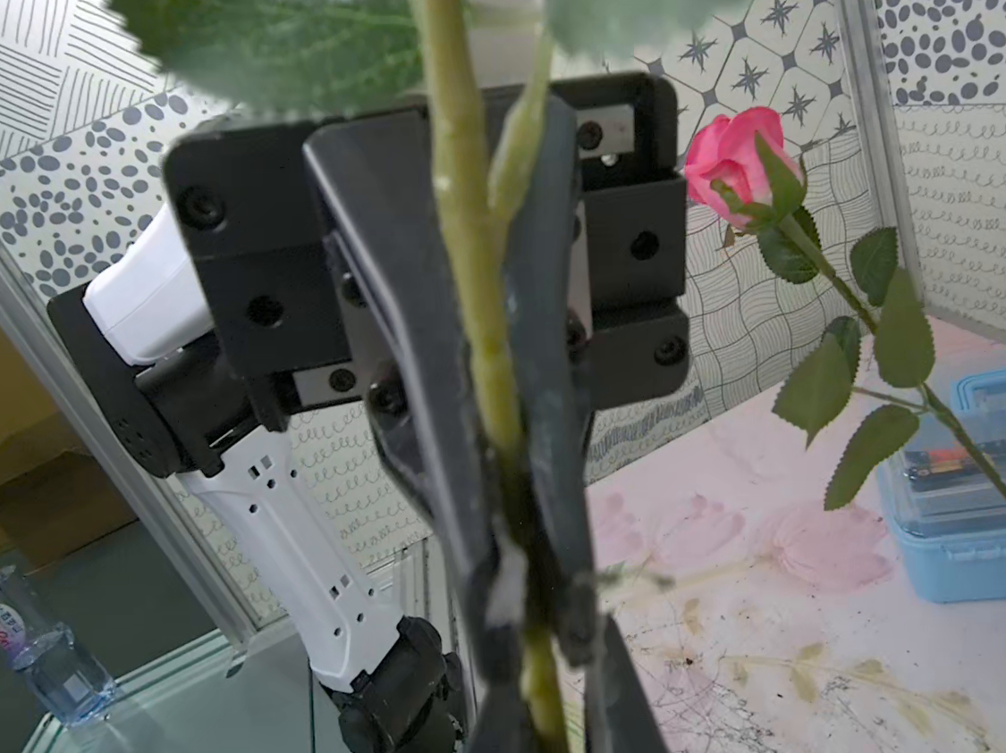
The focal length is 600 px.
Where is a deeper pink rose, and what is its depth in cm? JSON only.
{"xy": [720, 153], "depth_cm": 30.6}
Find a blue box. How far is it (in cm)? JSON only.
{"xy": [970, 551], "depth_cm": 45.3}
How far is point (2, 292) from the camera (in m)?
0.630
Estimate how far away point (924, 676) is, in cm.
45.6
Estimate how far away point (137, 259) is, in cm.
31.9
